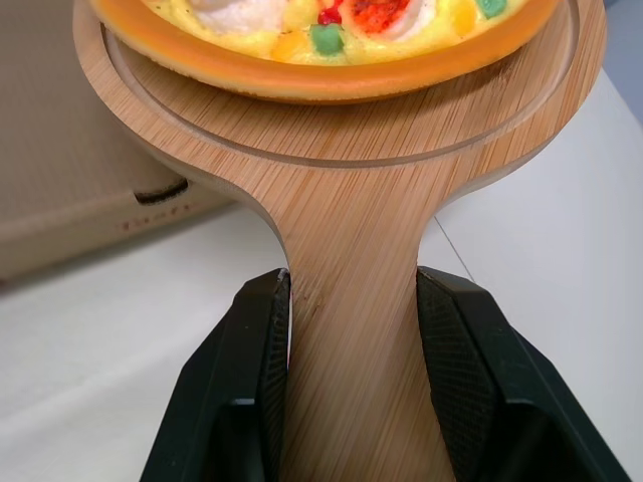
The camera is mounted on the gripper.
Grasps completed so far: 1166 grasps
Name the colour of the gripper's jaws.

The jaws are black.

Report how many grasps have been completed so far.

1166 grasps

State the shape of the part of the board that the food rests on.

It is rounded, with a curved groove running near its edge.

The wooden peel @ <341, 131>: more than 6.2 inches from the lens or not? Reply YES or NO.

NO

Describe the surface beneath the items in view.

It is a plain white surface with a thin dark seam line.

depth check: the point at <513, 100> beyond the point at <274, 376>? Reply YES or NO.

YES

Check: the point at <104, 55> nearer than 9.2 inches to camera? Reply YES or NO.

YES

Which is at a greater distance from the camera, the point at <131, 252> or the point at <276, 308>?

the point at <131, 252>

